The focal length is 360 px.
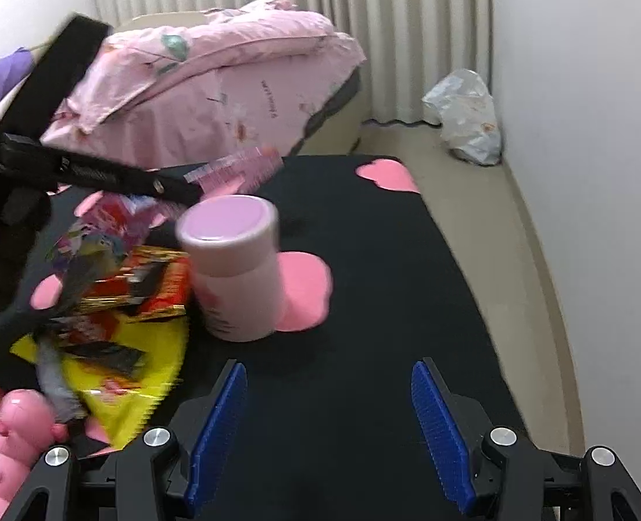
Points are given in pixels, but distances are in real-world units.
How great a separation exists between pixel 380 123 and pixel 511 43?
98.8 centimetres

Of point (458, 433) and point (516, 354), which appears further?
point (516, 354)

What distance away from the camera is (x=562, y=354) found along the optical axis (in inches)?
25.92

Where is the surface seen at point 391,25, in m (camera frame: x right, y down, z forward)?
(0.389, -1.335, 1.688)

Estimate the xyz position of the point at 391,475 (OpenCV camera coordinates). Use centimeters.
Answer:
(2.9, 8.9, 12.8)

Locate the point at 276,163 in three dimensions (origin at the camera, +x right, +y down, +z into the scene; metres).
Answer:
(-0.034, -0.074, 0.267)

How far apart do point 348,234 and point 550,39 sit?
1.020 metres

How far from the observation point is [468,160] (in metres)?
1.529

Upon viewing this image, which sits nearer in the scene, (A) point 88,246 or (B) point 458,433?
(B) point 458,433

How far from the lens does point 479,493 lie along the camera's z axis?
57mm

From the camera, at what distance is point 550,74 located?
2.609 feet

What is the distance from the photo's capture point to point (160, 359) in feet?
0.538

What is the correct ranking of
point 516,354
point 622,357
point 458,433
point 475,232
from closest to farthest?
point 458,433 < point 622,357 < point 516,354 < point 475,232

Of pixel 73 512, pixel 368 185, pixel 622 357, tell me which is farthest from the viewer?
pixel 622 357

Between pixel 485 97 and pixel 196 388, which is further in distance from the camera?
pixel 485 97

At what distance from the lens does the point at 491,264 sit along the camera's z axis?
3.158 feet

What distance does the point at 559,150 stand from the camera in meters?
0.797

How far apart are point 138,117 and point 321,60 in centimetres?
73.1

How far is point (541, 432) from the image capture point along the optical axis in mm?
550

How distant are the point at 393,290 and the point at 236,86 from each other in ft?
1.757

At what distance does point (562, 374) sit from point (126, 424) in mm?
817

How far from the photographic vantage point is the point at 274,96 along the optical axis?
0.732m

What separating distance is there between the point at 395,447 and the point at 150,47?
575mm
